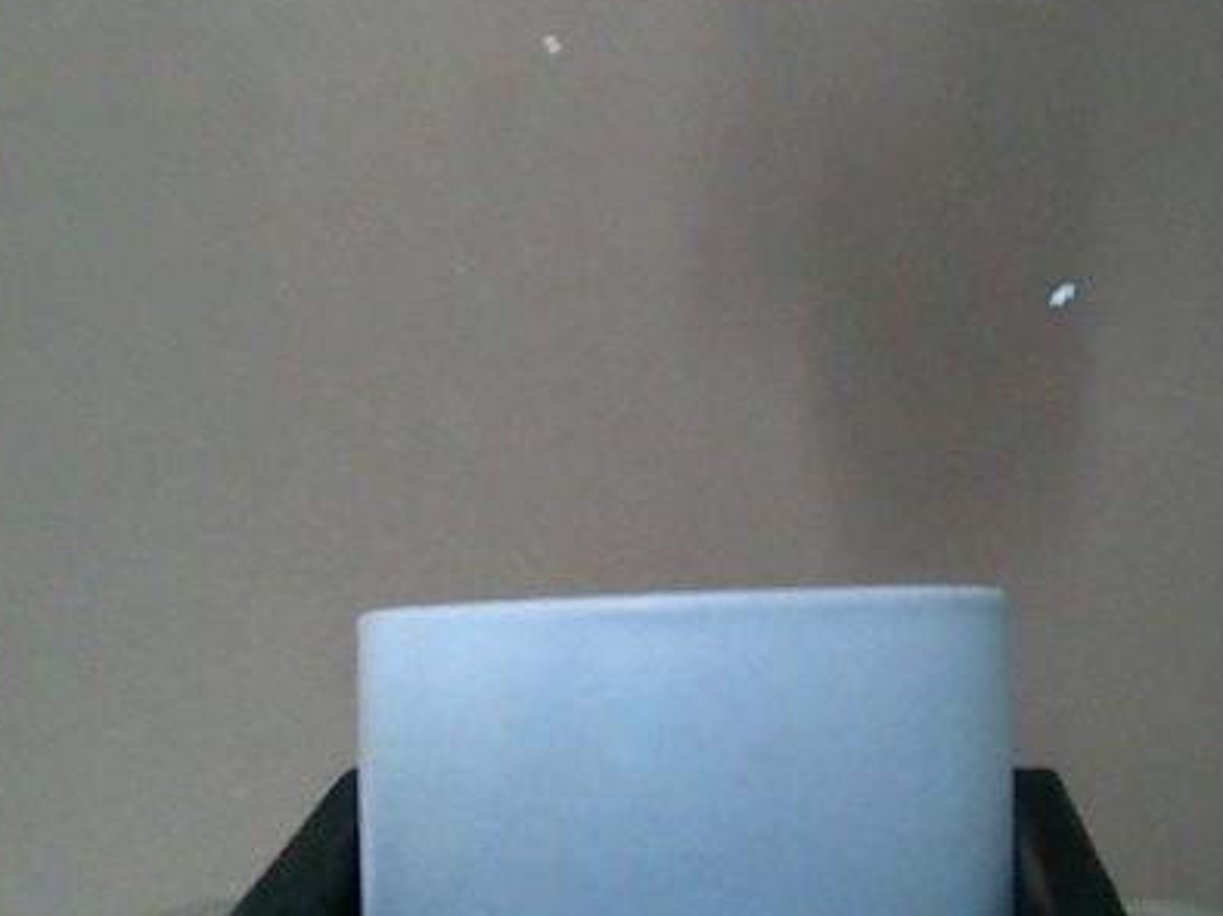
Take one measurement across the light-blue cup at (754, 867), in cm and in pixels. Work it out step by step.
True span ≈ 6.6 cm
Opposite edges: (365, 872), (1010, 864)
Span in pixels = sqrt((1010 - 365)^2 + (872 - 864)^2) = 645 px
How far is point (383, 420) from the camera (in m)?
0.320
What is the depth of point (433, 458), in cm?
32.1
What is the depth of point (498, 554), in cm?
32.2
